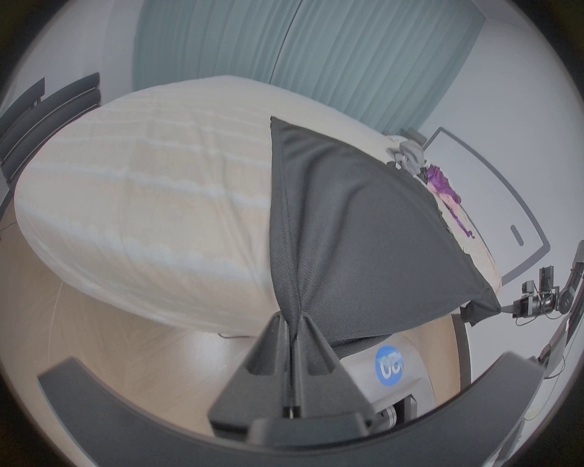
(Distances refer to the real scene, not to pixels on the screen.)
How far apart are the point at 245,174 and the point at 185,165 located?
74mm

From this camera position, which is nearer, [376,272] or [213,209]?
[213,209]

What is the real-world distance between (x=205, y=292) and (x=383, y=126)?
7.014 feet

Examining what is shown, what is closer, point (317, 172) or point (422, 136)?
point (317, 172)

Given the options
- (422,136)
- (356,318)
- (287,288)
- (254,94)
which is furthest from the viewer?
(422,136)

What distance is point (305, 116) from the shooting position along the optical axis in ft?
1.525

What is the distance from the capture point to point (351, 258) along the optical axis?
0.157 metres

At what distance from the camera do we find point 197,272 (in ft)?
0.373

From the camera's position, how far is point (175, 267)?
0.357 ft

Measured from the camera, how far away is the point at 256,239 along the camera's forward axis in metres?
0.135

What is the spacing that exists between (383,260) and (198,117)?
39.7 centimetres

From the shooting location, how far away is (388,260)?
0.566ft

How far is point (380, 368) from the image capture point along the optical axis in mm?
240

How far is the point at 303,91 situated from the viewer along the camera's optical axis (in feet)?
3.894

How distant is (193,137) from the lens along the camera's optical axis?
0.193m

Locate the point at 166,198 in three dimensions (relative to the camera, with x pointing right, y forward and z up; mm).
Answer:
(-119, 124, 33)

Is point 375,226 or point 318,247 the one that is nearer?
point 318,247

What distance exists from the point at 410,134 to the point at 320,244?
211.4 centimetres

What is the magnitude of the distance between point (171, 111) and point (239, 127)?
0.540 feet

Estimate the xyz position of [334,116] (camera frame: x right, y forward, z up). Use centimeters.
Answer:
(22.9, 70.1, 61.6)

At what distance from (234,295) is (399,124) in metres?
2.248

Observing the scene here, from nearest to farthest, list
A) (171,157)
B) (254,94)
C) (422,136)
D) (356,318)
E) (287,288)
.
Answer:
(287,288), (356,318), (171,157), (254,94), (422,136)

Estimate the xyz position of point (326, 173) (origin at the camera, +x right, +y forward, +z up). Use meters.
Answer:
(0.051, 0.216, 0.087)
